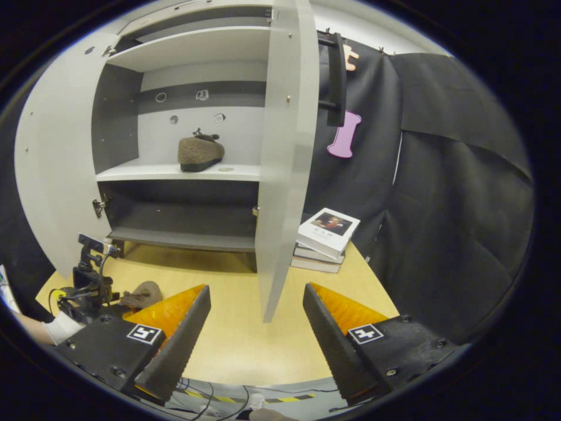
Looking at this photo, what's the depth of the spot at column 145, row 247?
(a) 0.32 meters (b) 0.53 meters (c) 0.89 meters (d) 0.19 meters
b
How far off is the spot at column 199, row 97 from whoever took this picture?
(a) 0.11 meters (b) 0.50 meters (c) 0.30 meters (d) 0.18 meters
b
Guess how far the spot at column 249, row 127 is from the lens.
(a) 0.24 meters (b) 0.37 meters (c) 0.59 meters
c
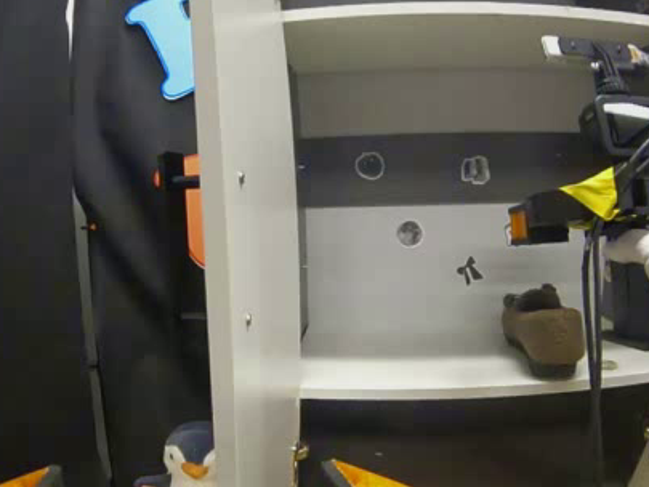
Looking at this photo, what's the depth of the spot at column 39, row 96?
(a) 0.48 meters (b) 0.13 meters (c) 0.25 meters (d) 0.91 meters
d
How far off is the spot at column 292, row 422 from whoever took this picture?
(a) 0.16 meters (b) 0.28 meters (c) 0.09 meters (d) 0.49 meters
d
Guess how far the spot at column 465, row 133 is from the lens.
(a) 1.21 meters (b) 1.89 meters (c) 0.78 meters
c
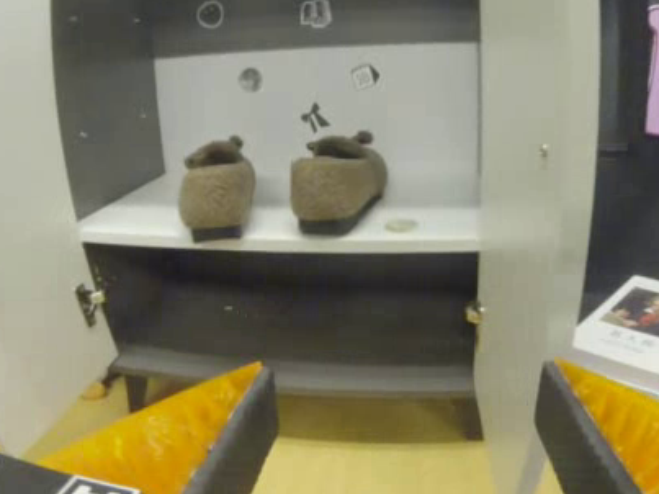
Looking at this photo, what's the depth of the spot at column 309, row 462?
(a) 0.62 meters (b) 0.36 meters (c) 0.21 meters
a
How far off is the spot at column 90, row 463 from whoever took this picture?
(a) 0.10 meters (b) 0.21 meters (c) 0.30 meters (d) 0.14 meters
a
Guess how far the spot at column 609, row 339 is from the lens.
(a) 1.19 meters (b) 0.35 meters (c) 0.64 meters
c
